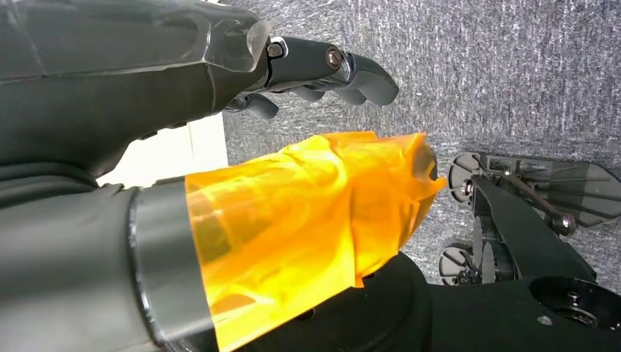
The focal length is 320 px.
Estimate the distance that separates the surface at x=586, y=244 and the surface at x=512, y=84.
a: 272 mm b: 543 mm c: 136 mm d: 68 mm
a: 272 mm
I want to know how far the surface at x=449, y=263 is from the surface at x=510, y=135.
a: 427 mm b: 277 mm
b: 277 mm
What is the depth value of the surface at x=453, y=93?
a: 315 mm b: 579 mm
b: 579 mm
